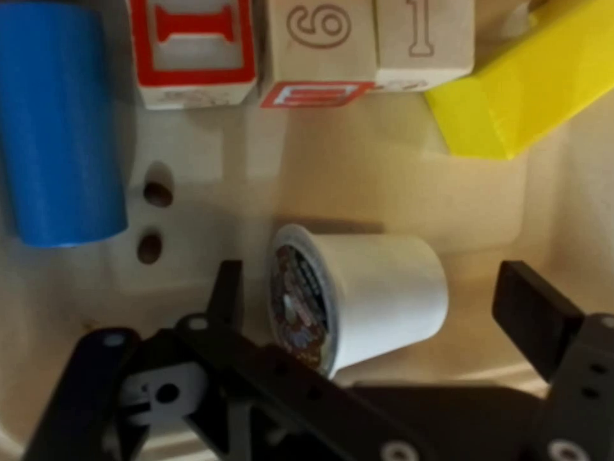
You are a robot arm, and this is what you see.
### how far between the yellow block at (538,84) and the blue cylinder at (54,128)
[A] 8.5cm
[B] 5.2cm
[C] 14.1cm
[C]

### Tell me the distance between the k-cup at (378,294) and the printed lid at (301,300). Report lengths in centimetres.
2.2cm

### How far is the k-cup at (378,294) from me, looking through this camera?
[A] 19.3cm
[B] 9.0cm
[C] 13.2cm
[C]

### What depth would a depth sensor at the camera report for the blue cylinder at (54,128)?
[A] 53.2cm
[B] 25.1cm
[C] 11.8cm
[C]

### How far off is the printed lid at (301,300) from whoever took this picture?
[A] 13.5cm
[B] 1.4cm
[C] 3.0cm
[D] 6.3cm
[A]

